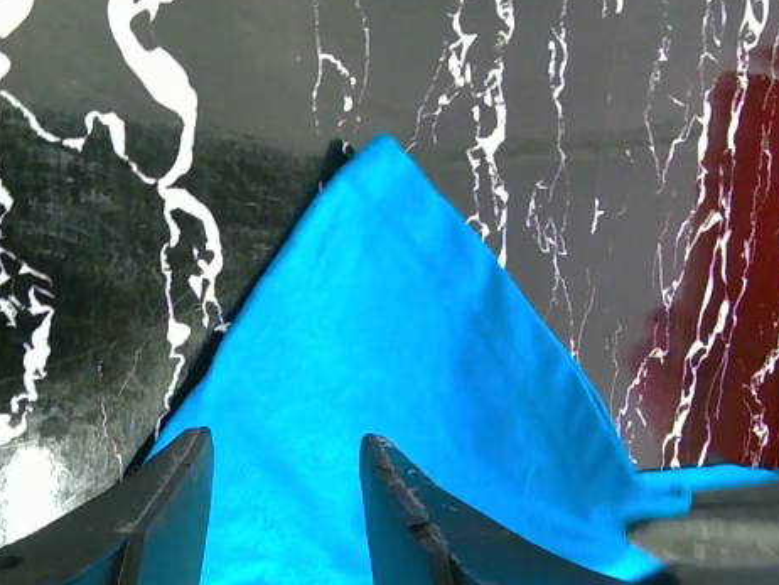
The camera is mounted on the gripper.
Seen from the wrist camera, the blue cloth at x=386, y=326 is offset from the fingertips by 0.034 m to the right.
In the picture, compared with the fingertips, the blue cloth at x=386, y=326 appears higher.
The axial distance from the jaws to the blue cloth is 0.078 m.
